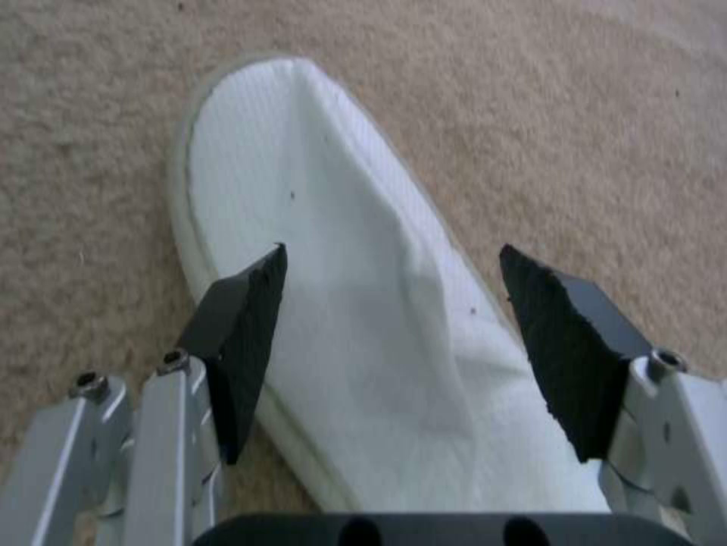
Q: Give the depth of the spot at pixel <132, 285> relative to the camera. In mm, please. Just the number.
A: 135
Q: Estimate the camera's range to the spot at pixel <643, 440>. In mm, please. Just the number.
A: 80
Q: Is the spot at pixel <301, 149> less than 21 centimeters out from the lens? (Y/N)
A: Y
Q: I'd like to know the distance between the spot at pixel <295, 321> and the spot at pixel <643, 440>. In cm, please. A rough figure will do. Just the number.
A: 10
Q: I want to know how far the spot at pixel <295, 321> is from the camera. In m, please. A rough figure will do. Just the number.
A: 0.13
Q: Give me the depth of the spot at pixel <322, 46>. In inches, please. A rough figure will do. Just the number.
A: 9
